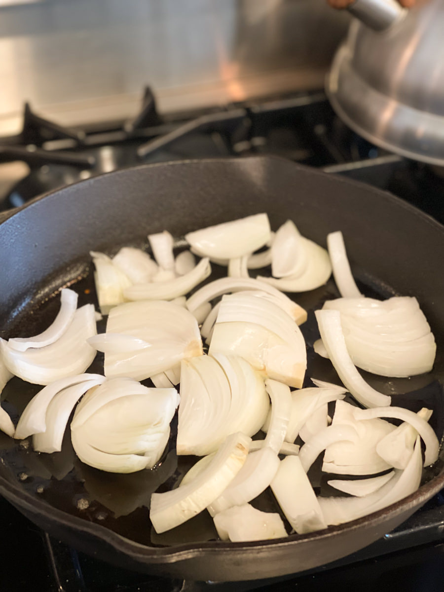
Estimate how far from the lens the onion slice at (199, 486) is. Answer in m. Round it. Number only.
0.44

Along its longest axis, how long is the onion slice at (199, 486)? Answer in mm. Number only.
68

